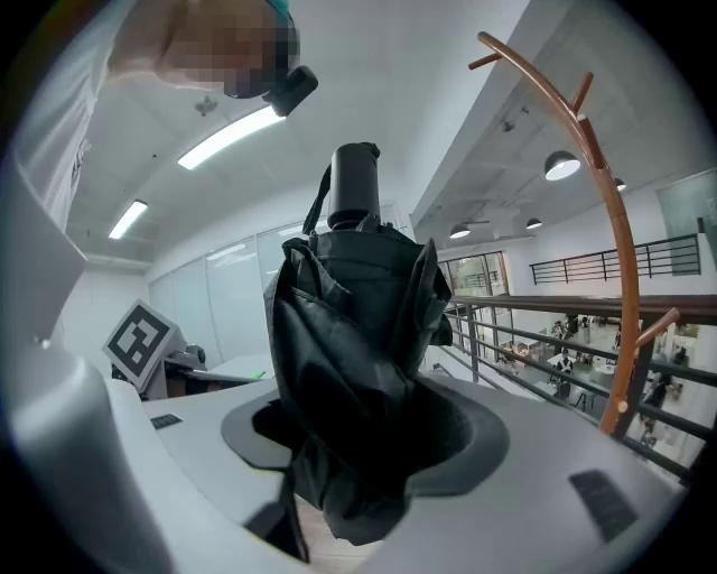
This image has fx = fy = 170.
From the viewpoint of this photo, point [394, 158] is 2.34 m away.
Relative to the camera, point [252, 223] sits at a depth of 2.45 m.
Point [344, 211] has a depth from the camera of 0.11 m.
Checking point [381, 175] against point [424, 197], the one with less depth is point [424, 197].
Looking through the camera, point [430, 299] is about 0.09 m away.
